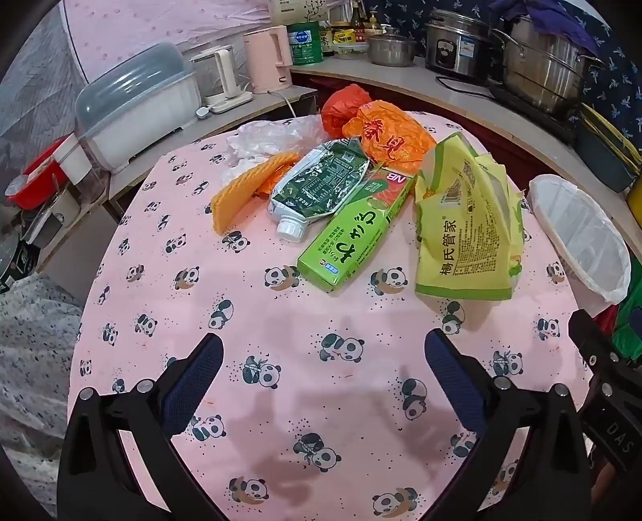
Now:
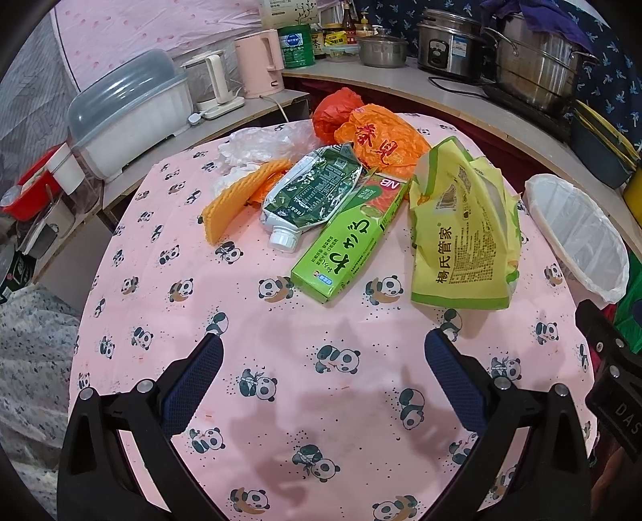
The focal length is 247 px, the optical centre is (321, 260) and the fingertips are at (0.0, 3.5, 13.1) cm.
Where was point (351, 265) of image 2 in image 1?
[357, 255]
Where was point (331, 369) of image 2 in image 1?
[335, 357]
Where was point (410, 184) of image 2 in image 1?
[416, 179]
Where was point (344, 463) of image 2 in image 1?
[345, 453]
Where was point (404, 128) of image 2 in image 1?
[411, 124]
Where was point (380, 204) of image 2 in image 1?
[386, 197]
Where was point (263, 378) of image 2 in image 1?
[266, 365]
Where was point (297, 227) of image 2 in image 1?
[304, 217]
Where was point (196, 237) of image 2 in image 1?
[203, 227]
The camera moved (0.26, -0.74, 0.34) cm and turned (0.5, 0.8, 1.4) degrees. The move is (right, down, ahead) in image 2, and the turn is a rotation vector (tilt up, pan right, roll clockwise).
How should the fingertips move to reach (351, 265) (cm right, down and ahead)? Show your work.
Same point in image 1: (357, 255)
Lens distortion: small
With the camera's turn undone = (357, 255) rotated by (-0.5, -0.8, -1.4) degrees = (353, 256)
Disparity in y = 256 - 265 = -9 px, too small to triangulate
Estimated depth: about 21.1 cm
Right of the camera = (x - centre x) * depth / focal length = (351 - 321) * 21.1 / 247 = 2.6 cm
Down from the camera = (y - centre y) * depth / focal length = (265 - 260) * 21.1 / 247 = 0.4 cm
From the fingertips = (right, down, depth) - fingertips = (2.6, 0.4, 21.1) - (0.0, 3.5, 13.1) = (2.6, -3.1, 8.0) cm
Would the fingertips close on that exact spot? no
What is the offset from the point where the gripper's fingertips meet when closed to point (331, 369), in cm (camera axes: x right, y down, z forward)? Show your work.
Same point in image 1: (335, 357)
Lens distortion: too large to triangulate
Estimated depth: about 18.5 cm
Right of the camera: about 0.8 cm
Down from the camera: about 8.8 cm
From the fingertips = (right, down, depth) - fingertips = (0.8, 8.8, 18.5) - (0.0, 3.5, 13.1) = (0.8, 5.3, 5.4) cm
Would the fingertips close on that exact spot? no
